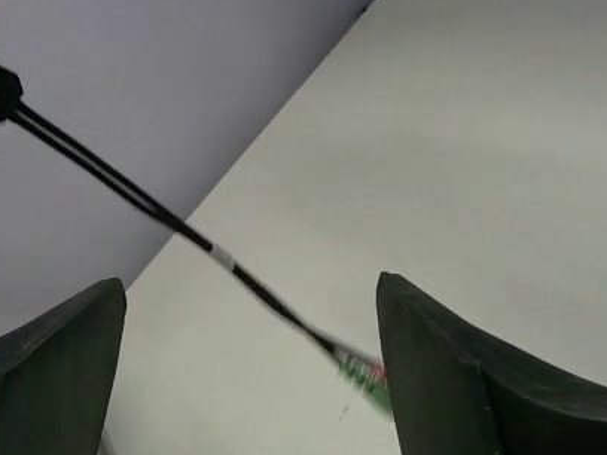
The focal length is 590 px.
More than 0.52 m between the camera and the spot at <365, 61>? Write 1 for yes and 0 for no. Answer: 1
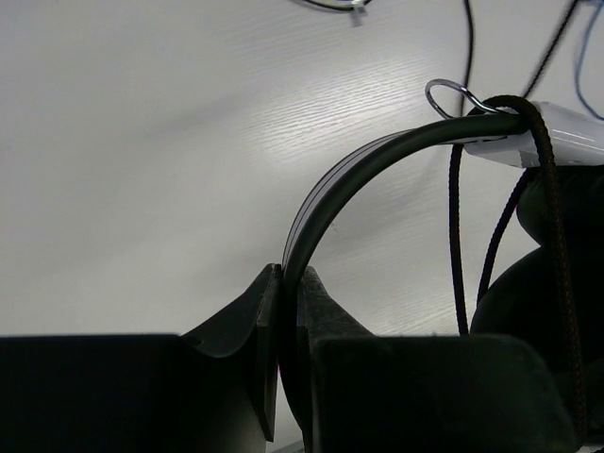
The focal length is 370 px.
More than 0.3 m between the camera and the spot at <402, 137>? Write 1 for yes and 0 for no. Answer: 0
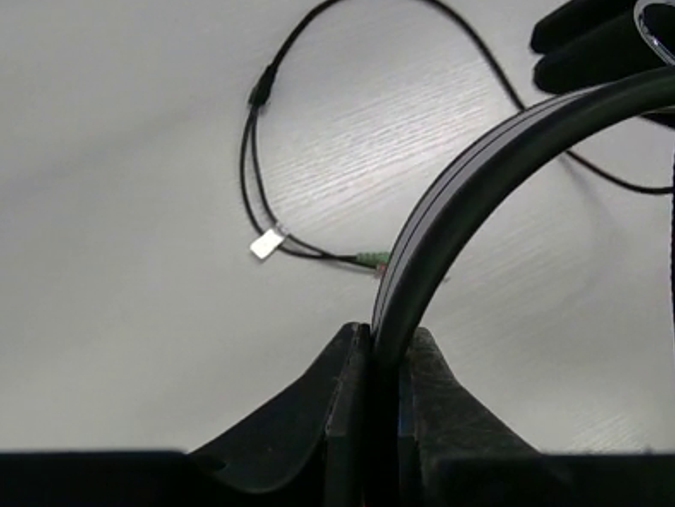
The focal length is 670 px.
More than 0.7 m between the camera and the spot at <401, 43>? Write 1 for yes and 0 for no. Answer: 0
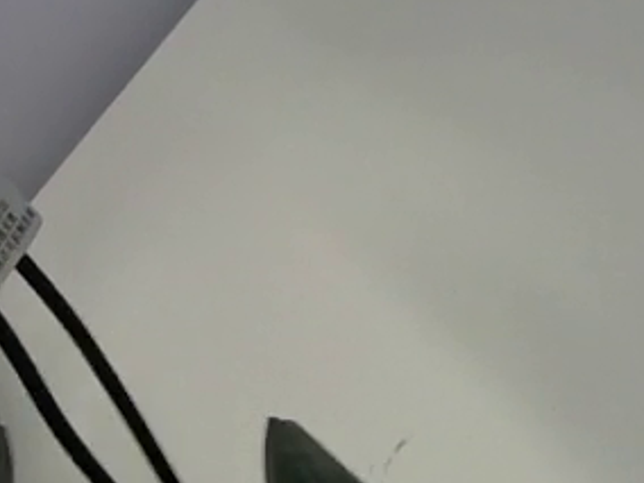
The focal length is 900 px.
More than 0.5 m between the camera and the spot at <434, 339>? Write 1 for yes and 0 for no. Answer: 0
